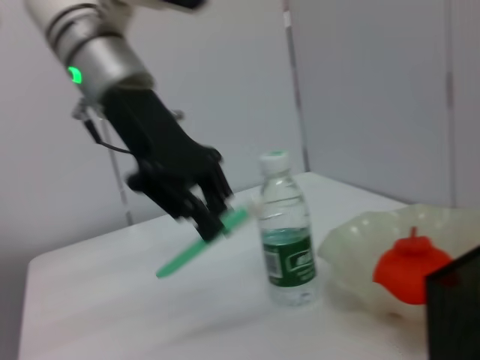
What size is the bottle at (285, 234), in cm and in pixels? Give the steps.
Physical size ≈ 18.0 cm
Edges: (275, 151), (295, 305)
Apparent size = √((295 - 275)² + (305 - 151)²) = 155 px
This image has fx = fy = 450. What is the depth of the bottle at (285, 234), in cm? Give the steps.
Distance = focal length · physical size / apparent size = 450 · 18.0 / 155 = 52.3 cm
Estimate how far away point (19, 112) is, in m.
0.81
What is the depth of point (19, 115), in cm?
81.0
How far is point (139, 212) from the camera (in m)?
0.94
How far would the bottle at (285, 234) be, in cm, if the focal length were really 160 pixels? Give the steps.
Distance = focal length · physical size / apparent size = 160 · 18.0 / 155 = 18.6 cm
